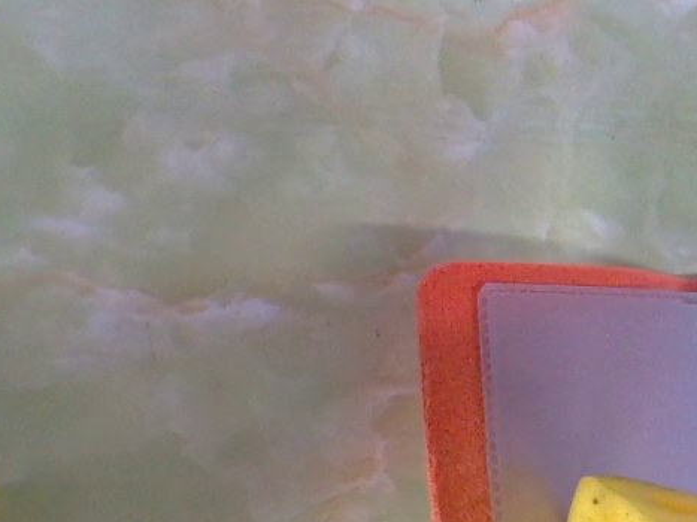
[request] What is the distance that the fingertips are from the card holder near 609,382? A rough figure will do.
[reply] About 73 millimeters
[request] I need to know whether the orange cover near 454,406 is less than 30 millimeters from the hand's fingertips. Reply YES or NO.
[reply] NO
